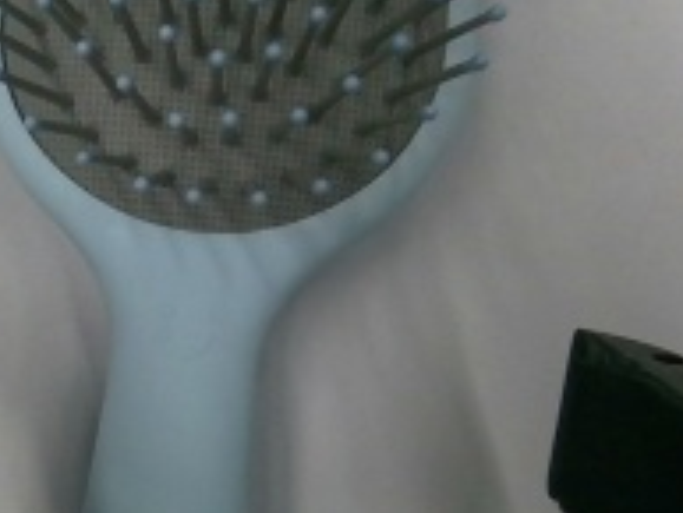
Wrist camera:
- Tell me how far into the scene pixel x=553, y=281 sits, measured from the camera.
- around 5.0 inches
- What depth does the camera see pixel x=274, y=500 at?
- around 4.5 inches
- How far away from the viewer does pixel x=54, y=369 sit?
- around 4.5 inches
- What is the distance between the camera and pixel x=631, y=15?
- around 5.4 inches
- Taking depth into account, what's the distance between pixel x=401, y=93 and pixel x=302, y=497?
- around 2.4 inches
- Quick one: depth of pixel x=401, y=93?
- around 4.3 inches
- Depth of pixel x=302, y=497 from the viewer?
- around 4.6 inches
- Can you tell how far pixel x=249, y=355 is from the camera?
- around 4.1 inches
